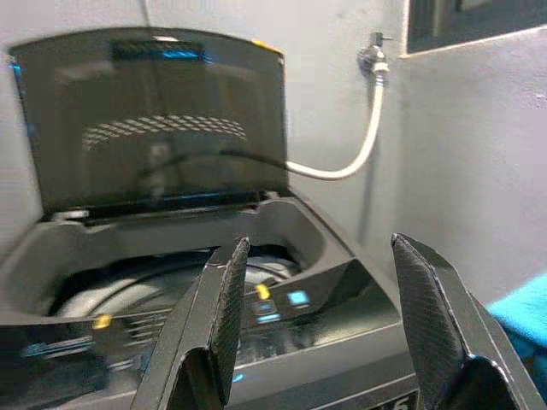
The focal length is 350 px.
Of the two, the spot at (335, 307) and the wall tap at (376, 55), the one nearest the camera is the spot at (335, 307).
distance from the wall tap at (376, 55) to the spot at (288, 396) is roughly 76.3 cm
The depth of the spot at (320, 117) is 84.6 cm.
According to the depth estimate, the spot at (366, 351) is 30.7 cm from the camera.
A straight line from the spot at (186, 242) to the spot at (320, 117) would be 44.6 cm long.
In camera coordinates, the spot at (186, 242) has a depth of 62.2 cm.
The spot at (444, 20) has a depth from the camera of 78.4 cm.
